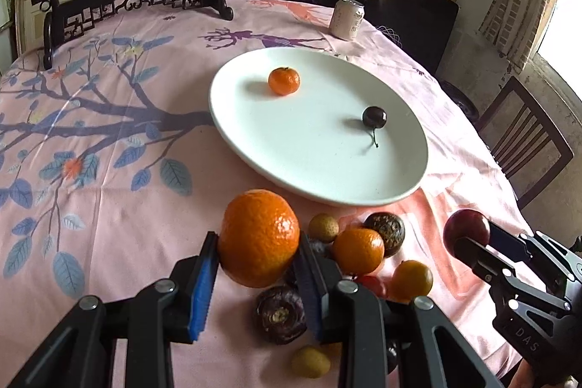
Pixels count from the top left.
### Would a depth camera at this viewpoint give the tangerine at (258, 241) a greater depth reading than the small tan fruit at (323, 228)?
no

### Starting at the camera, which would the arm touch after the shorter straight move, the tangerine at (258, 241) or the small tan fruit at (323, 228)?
the tangerine

